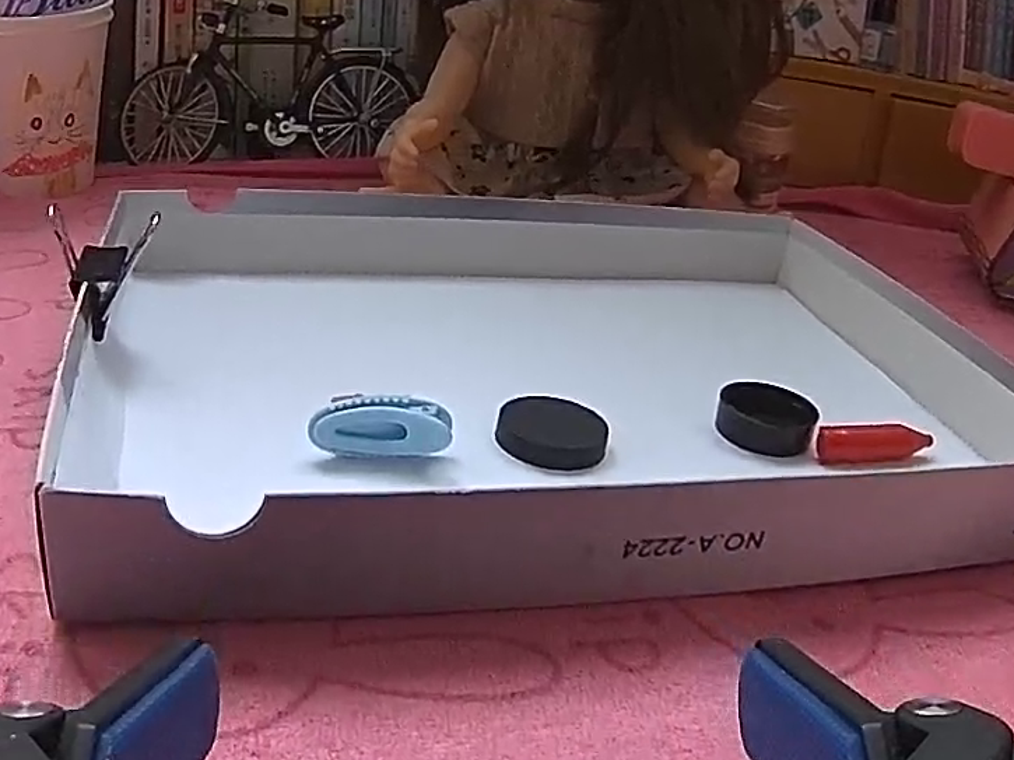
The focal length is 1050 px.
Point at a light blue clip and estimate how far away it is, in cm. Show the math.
Location: (375, 428)
Opposite edges: (308, 427), (452, 427)
Size in the image = 452 - 308 = 144 px
Actual size ≈ 4.0 cm
Depth = focal length × actual size / size in the image = 1050 × 4.0 / 144 = 29.2 cm
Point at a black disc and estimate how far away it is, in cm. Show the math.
Location: (551, 434)
Opposite edges: (496, 421), (607, 446)
Size in the image = √((607 - 496)² + (446 - 421)²) = 114 px
Actual size ≈ 3.3 cm
Depth = focal length × actual size / size in the image = 1050 × 3.3 / 114 = 30.4 cm
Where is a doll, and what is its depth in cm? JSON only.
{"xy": [593, 9], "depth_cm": 49.3}
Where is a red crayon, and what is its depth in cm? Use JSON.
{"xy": [873, 444], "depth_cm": 32.5}
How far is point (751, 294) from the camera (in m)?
0.456
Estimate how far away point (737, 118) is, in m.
0.521
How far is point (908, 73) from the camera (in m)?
0.643
